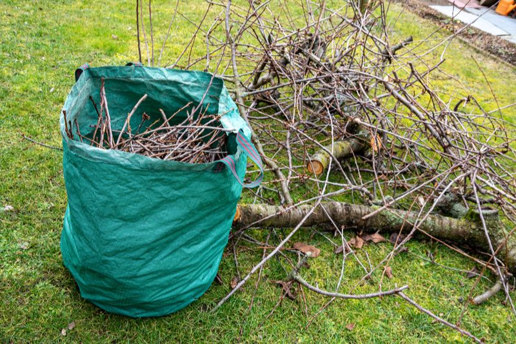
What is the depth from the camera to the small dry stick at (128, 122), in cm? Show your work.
Edges: (146, 93), (115, 146)
Real size across the view ≈ 28.8 cm
Apparent size = sqrt((146 - 115)^2 + (146 - 93)^2) = 61 px
Focal length ≈ 390 px
Distance = focal length * real size / apparent size = 390 * 28.8 / 61 = 184.1 cm
